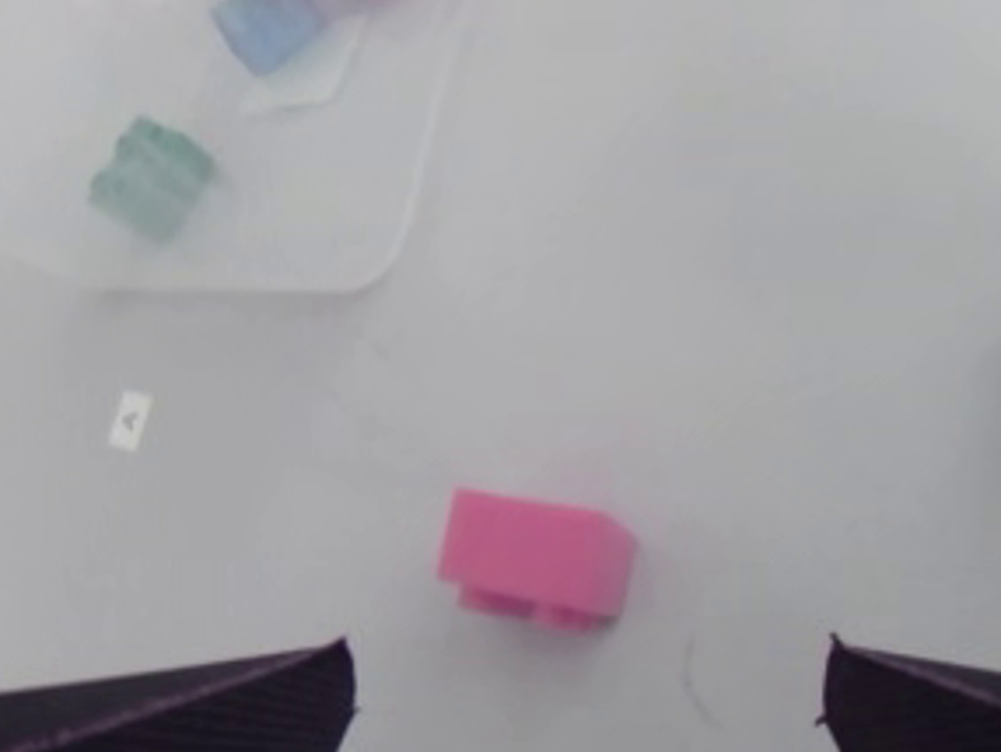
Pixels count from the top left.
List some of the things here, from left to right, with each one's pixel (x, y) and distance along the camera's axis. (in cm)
teal toy brick: [152, 180], 23.4 cm
pink toy brick: [547, 564], 15.0 cm

